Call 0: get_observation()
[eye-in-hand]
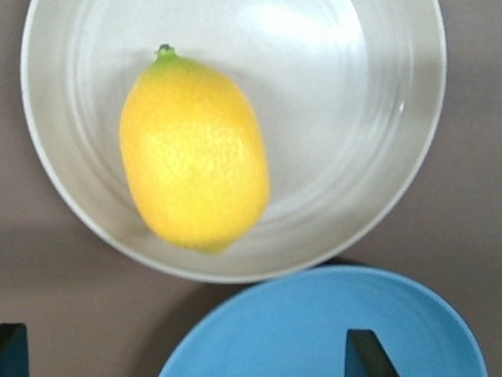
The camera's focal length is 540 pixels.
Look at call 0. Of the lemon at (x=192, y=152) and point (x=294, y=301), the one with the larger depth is point (x=294, y=301).
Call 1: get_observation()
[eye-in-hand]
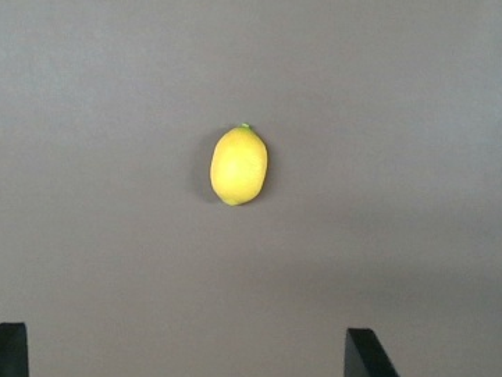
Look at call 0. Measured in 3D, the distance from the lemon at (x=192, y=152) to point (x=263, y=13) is 8.8 centimeters.
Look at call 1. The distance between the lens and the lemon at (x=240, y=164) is 59.2 centimeters.
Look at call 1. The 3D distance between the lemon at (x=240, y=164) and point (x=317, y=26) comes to 19.5 centimeters.
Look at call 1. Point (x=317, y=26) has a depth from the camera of 63.6 centimeters.
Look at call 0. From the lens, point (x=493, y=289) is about 32.9 centimeters away.
